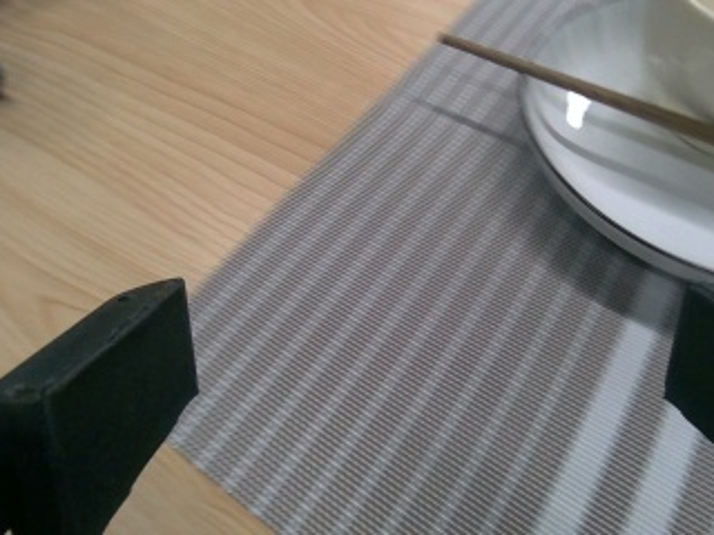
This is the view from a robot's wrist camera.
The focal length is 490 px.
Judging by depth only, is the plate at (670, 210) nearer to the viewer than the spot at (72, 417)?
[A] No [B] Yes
[A] No
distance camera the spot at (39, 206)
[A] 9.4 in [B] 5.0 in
[A] 9.4 in
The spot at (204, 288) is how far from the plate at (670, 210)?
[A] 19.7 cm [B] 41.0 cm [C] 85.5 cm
[A] 19.7 cm
